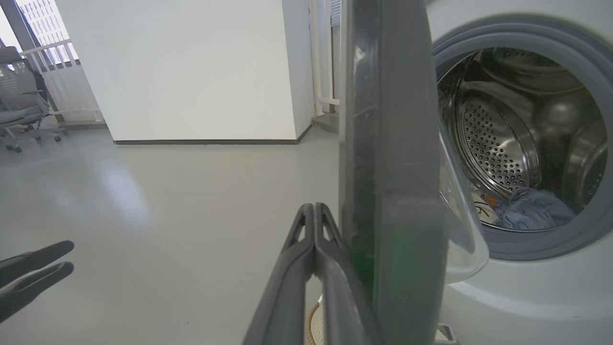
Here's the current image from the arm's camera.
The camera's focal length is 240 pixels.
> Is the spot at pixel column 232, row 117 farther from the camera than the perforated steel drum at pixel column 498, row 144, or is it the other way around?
the spot at pixel column 232, row 117
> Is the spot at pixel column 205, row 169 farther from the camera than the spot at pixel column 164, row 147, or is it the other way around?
the spot at pixel column 164, row 147
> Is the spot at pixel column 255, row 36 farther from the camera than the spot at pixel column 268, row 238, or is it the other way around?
the spot at pixel column 255, row 36
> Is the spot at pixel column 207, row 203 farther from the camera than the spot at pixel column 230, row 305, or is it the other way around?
the spot at pixel column 207, row 203
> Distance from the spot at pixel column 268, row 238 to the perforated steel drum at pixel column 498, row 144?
approx. 0.71 meters
